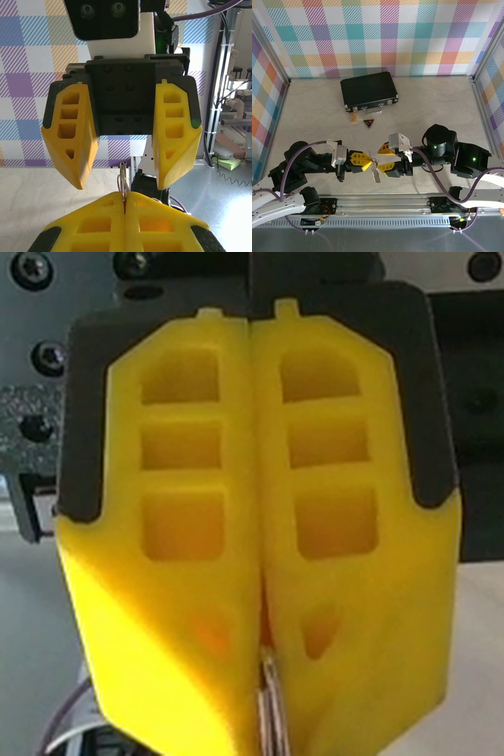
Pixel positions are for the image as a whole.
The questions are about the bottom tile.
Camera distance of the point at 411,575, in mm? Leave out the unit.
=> 106
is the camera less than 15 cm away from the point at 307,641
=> Yes.
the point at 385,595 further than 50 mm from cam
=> Yes.
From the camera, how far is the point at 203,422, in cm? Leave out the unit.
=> 12.0
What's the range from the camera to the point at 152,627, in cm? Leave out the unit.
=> 10.5
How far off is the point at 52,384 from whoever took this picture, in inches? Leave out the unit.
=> 6.3
